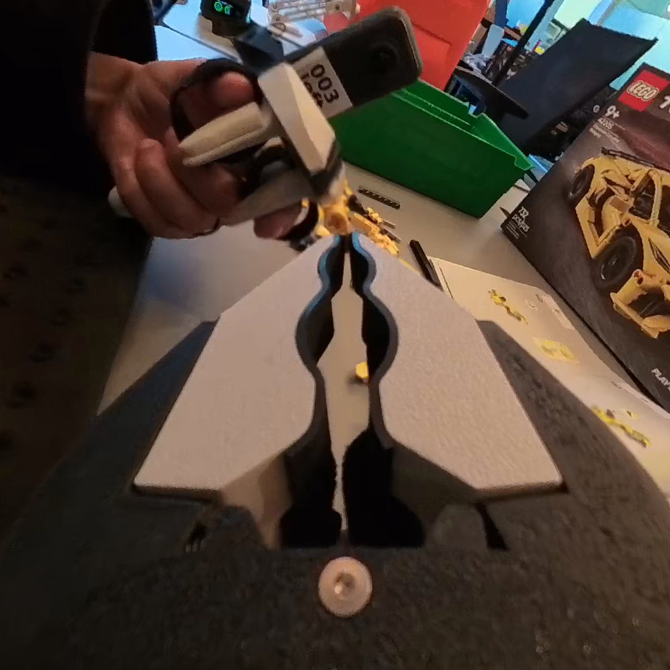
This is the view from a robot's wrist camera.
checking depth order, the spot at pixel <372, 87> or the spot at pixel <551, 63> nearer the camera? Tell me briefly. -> The spot at pixel <372, 87>, it seems.
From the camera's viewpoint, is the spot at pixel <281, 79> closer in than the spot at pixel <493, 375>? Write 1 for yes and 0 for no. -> 0
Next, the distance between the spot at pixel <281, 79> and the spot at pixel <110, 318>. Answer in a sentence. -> I'd say 141 millimeters.
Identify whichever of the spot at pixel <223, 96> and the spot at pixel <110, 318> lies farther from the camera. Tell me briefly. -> The spot at pixel <110, 318>, I'd say.
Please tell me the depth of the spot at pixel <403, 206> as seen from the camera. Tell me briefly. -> Approximately 533 millimeters.
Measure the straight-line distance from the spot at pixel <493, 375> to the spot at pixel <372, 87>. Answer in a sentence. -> I'd say 240 millimeters.
